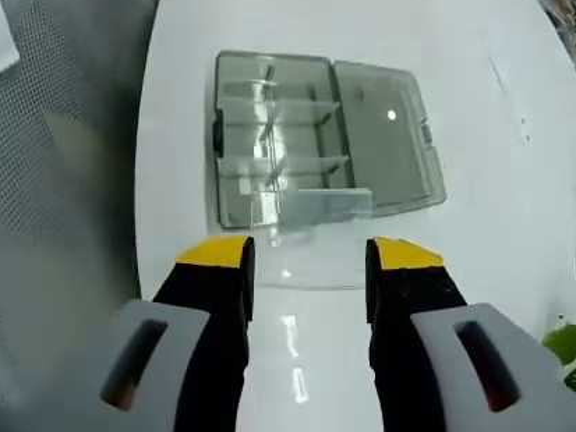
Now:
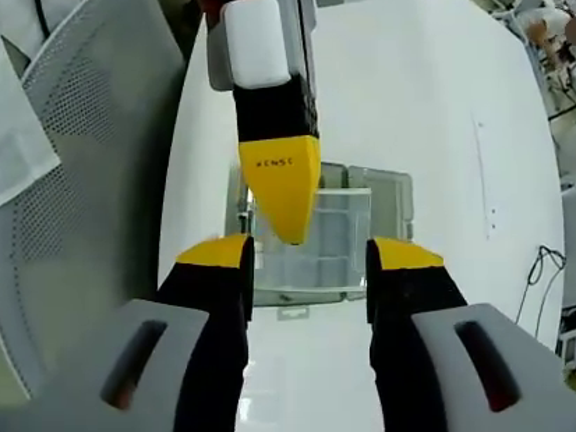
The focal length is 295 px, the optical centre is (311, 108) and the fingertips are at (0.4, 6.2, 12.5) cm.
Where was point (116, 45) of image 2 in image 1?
out of view
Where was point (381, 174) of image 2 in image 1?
[378, 73]
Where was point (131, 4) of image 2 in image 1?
out of view
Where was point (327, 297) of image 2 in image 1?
[335, 219]
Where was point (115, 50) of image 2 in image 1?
out of view
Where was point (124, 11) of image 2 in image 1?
out of view
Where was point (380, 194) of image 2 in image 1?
[381, 94]
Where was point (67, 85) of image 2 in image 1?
[36, 8]
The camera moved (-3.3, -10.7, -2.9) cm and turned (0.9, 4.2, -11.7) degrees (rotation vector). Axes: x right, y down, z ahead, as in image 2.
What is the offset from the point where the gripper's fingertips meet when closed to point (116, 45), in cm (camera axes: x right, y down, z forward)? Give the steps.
In image 1: out of view, so can't triangulate
Estimated depth: about 20.8 cm
Right of the camera: about -16.6 cm
Down from the camera: about -5.4 cm
Offset = (right, down, depth) - fingertips = (-16.6, -5.4, 20.8) - (0.4, 6.2, 12.5) = (-17.0, -11.6, 8.3) cm
Between the fingers? no
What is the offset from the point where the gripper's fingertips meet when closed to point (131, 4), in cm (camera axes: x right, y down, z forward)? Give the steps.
In image 1: out of view, so can't triangulate
Estimated depth: about 21.1 cm
Right of the camera: about -15.6 cm
Down from the camera: about -9.0 cm
Offset = (right, down, depth) - fingertips = (-15.6, -9.0, 21.1) - (0.4, 6.2, 12.5) = (-16.0, -15.2, 8.6) cm
Between the fingers? no
